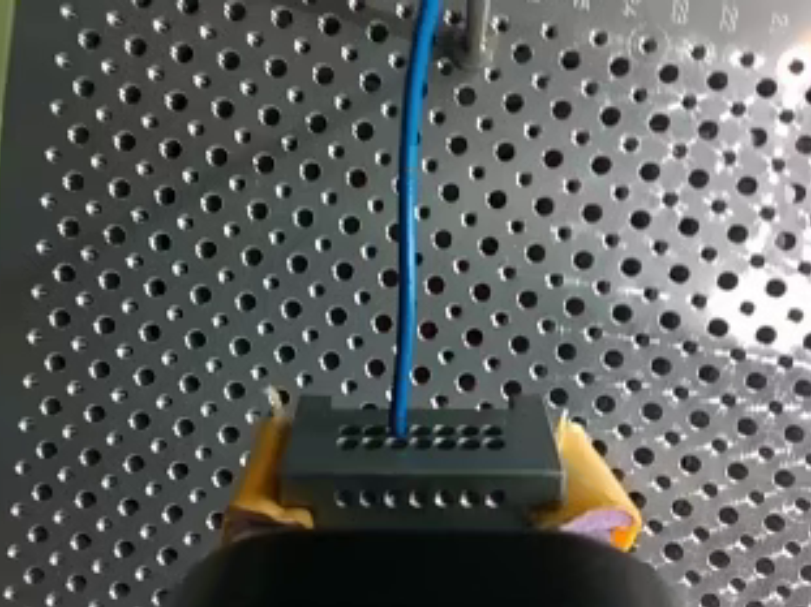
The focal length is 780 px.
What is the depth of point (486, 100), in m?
0.327
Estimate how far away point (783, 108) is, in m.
0.321
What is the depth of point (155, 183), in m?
0.337
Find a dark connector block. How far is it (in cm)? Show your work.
Position in the image: (462, 475)
Edge pixels: (282, 462), (559, 462)
Size in the image = 559 − 282 = 277 px
True size ≈ 3.9 cm
Distance = focal length × true size / size in the image = 780 × 3.9 / 277 = 11.0 cm
